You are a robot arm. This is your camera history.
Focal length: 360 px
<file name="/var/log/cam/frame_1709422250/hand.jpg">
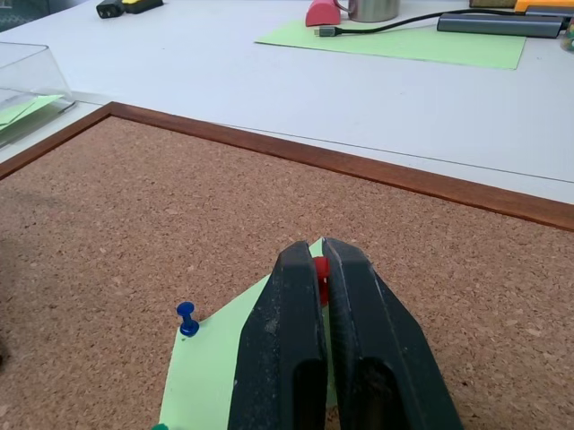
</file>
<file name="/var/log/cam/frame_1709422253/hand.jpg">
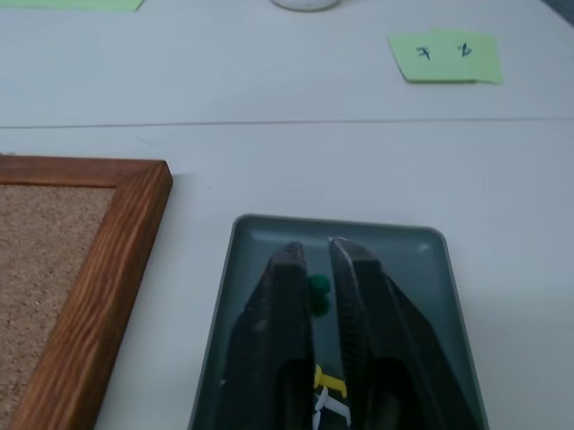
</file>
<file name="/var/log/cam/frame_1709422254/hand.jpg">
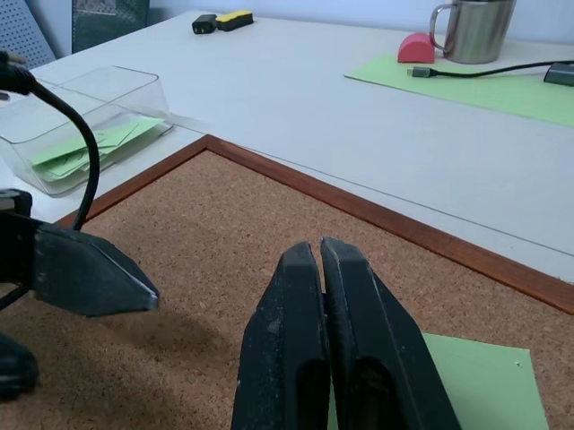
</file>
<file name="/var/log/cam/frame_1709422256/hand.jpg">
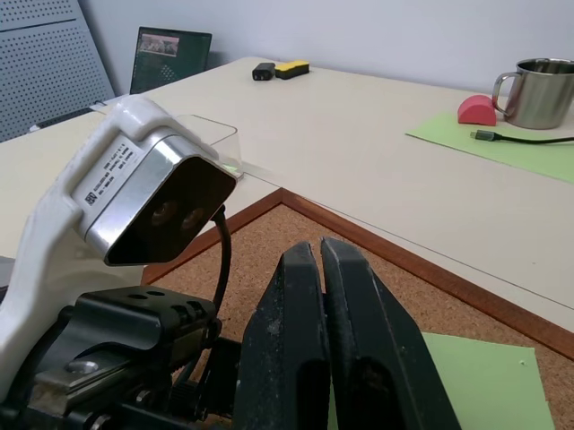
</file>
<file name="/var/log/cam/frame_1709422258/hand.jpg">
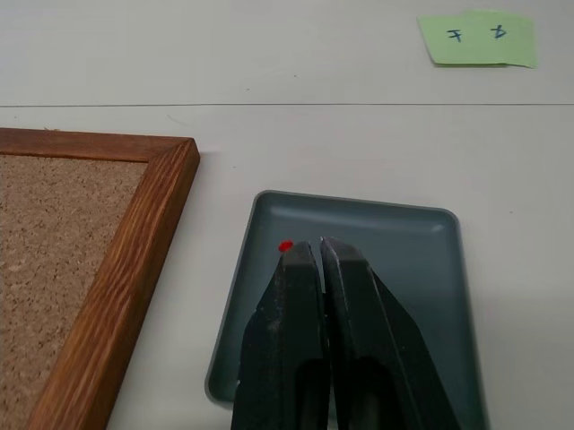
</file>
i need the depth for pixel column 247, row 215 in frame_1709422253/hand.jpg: Judging by eye, pixel column 247, row 215 in frame_1709422253/hand.jpg is 16.0cm from the camera.
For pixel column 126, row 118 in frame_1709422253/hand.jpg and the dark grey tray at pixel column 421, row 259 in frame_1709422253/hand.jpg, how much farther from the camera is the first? Relative to the dark grey tray at pixel column 421, row 259 in frame_1709422253/hand.jpg, pixel column 126, row 118 in frame_1709422253/hand.jpg is further back by 6.9cm.
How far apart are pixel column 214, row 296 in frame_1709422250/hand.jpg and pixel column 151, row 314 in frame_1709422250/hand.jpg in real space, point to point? The distance separating pixel column 214, row 296 in frame_1709422250/hand.jpg and pixel column 151, row 314 in frame_1709422250/hand.jpg is roughly 2.9cm.
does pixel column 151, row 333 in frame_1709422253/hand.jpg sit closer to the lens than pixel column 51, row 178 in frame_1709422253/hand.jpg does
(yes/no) Yes.
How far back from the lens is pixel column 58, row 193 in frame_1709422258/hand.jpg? Looking through the camera, pixel column 58, row 193 in frame_1709422258/hand.jpg is about 17.6cm away.
